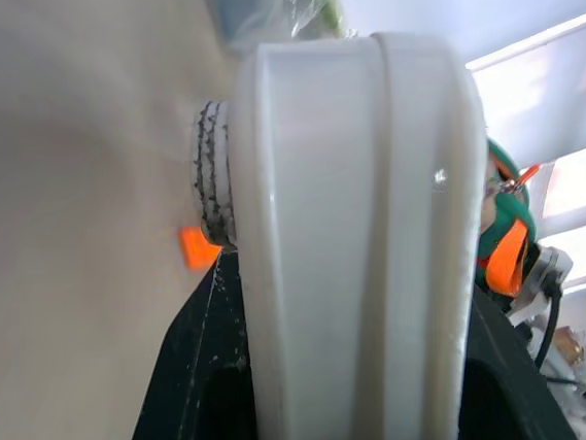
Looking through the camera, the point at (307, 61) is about 0.060 m away.
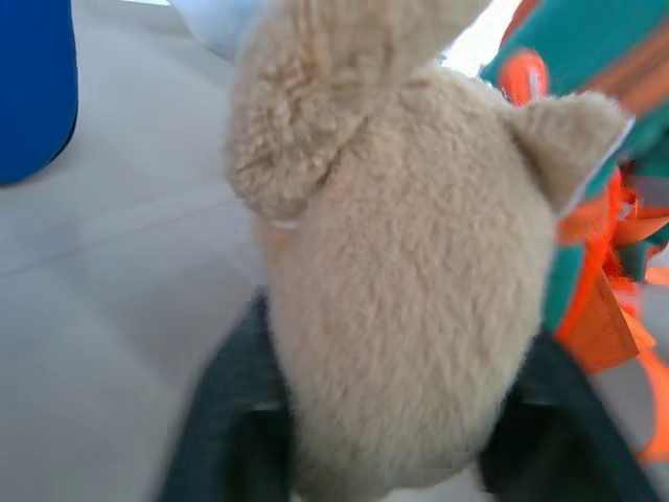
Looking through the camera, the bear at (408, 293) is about 0.056 m away.
